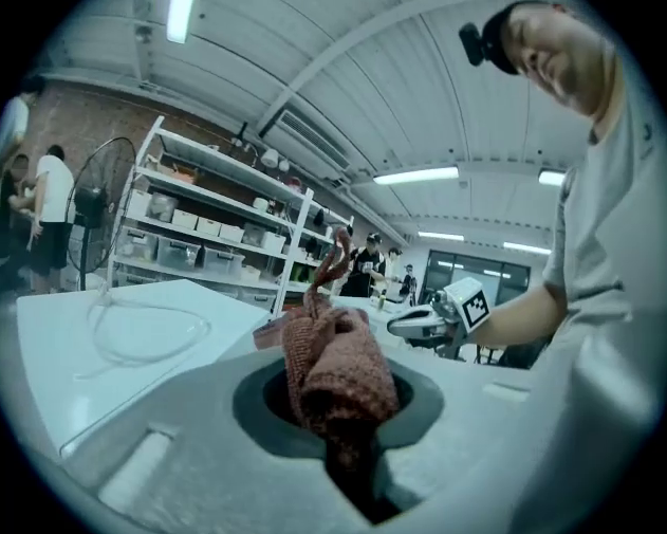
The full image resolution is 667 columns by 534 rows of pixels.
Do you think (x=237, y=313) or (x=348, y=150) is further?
(x=348, y=150)

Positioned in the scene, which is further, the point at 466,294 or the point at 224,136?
the point at 224,136

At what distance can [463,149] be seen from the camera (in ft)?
4.51

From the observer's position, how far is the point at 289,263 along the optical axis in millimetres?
2079

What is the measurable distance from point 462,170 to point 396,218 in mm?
2757

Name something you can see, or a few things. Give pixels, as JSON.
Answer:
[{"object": "bunched cloth", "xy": [340, 371]}]

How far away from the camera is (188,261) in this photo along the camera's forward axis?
1.25m

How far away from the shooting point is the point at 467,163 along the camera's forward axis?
1.49 m

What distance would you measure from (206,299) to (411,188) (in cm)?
346.0

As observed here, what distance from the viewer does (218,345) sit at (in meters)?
0.20

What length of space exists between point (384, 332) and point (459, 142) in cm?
233.8

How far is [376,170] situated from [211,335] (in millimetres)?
3121

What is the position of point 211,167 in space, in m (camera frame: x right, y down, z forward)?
(-1.547, -1.245, 1.514)

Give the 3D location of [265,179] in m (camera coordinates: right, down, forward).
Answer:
(-0.786, -1.010, 1.612)

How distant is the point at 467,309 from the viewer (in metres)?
0.21

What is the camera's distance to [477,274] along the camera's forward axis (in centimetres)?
421.2

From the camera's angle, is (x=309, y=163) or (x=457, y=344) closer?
(x=457, y=344)

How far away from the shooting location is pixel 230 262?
1.53 metres
